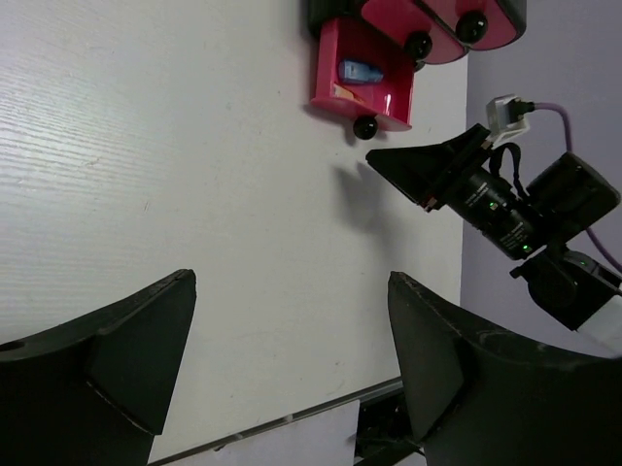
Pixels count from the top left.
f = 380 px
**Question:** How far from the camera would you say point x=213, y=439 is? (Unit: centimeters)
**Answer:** 34.0 cm

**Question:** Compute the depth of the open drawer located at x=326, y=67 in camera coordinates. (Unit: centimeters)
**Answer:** 40.8 cm

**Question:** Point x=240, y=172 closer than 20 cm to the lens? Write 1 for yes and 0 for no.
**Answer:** 0

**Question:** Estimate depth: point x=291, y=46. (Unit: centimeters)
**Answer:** 40.8 cm

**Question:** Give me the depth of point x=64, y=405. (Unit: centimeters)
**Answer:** 6.9 cm

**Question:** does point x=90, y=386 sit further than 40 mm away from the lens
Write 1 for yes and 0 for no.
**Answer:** 1

